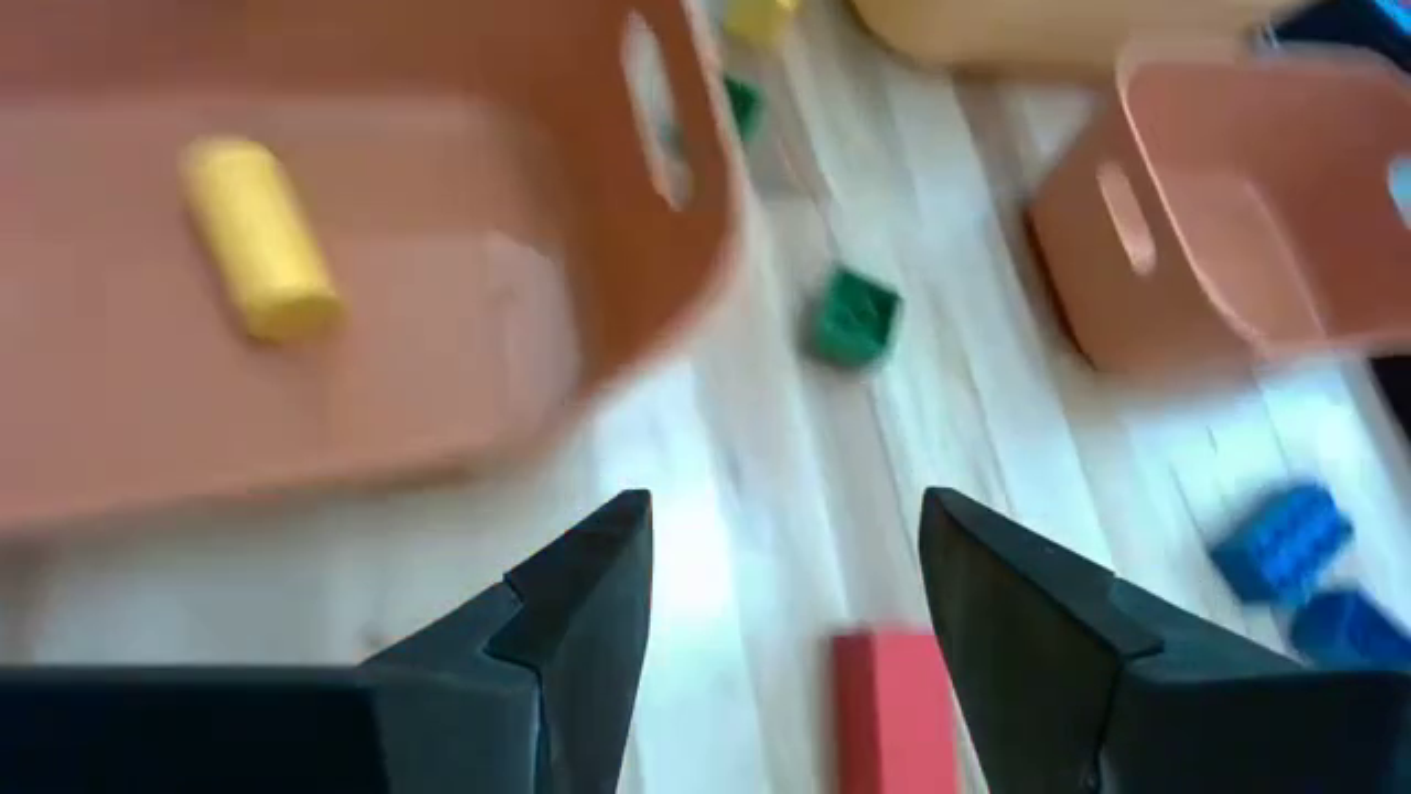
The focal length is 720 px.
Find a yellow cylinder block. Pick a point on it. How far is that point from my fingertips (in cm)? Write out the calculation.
Where the fingertips would meet: at (784, 522), depth ≈ 10.9 cm
Yellow cylinder block: at (248, 212), depth ≈ 23.0 cm
Ahead = object depth − fingertip depth = 23.0 − 10.9 = 12.1 cm
Right of the fingertips ≈ -16.3 cm
Down from the fingertips ≈ -8.0 cm
Total distance = √(ahead² + right² + down²) = √(12.1² + (-16.3)² + (-8.0)²) = 21.8 cm
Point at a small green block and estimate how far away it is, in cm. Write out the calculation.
Pixel: (860, 307)
Edge pixels: (837, 362), (872, 281)
Size in pixels = √((872 − 837)² + (362 − 281)²) = 88 px
True size ≈ 3.9 cm
Distance from the camera = focal length × true size ÷ size in pixels = 720 × 3.9 ÷ 88 = 31.9 cm
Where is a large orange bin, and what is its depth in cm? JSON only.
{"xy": [1218, 217], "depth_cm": 41.0}
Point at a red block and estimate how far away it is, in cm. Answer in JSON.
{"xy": [894, 713], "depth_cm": 23.9}
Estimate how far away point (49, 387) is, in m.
0.223
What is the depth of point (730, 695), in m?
0.252
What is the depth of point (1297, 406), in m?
0.380
